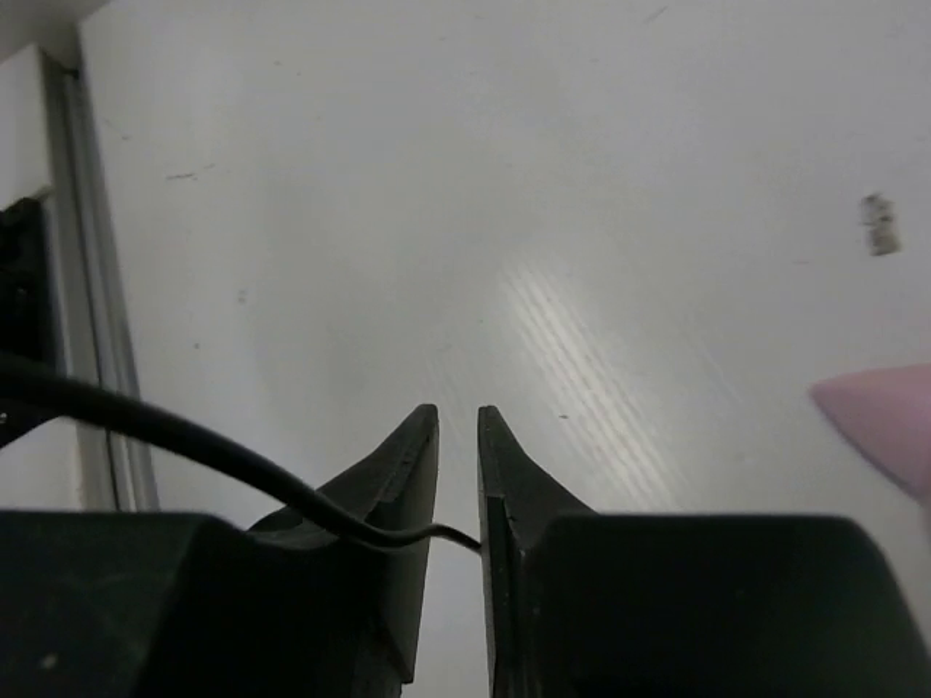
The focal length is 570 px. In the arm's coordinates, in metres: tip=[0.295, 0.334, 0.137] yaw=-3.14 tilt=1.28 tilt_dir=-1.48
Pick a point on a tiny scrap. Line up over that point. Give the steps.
Tiny scrap: pixel (877, 210)
Where the gripper would land: (545, 487)
Offset right in the picture ≈ 0.155 m
Offset up in the picture ≈ 0.113 m
Picture right, in the arm's axes = (cos(yaw), sin(yaw)) = (cos(-3.14), sin(-3.14)) = (-1.000, -0.002)
Picture up, in the arm's axes = (-sin(yaw), cos(yaw)) = (0.002, -1.000)
Move = offset right * picture right + offset up * picture up = 0.155 * (-1.000, -0.002) + 0.113 * (0.002, -1.000) = (-0.155, -0.113) m
New position = tip + move = (0.295, 0.334) + (-0.155, -0.113) = (0.140, 0.221) m
Length of the move = sqrt((-0.155)^2 + (-0.113)^2) = 0.192 m
Lined up before the move (within 0.02 m)? 0.192 >= 0.02, so no
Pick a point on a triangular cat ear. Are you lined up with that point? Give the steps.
Triangular cat ear: pixel (880, 407)
Where the gripper would land: (545, 487)
Offset right in the picture ≈ 0.131 m
Offset up in the picture ≈ 0.021 m
Picture right, in the arm's axes = (cos(yaw), sin(yaw)) = (cos(-3.14), sin(-3.14)) = (-1.000, -0.002)
Picture up, in the arm's axes = (-sin(yaw), cos(yaw)) = (0.002, -1.000)
Move = offset right * picture right + offset up * picture up = 0.131 * (-1.000, -0.002) + 0.021 * (0.002, -1.000) = (-0.131, -0.021) m
New position = tip + move = (0.295, 0.334) + (-0.131, -0.021) = (0.164, 0.313) m
Length of the move = sqrt((-0.131)^2 + (-0.021)^2) = 0.133 m
Lined up (within 0.02 m)? 0.133 >= 0.02, so no
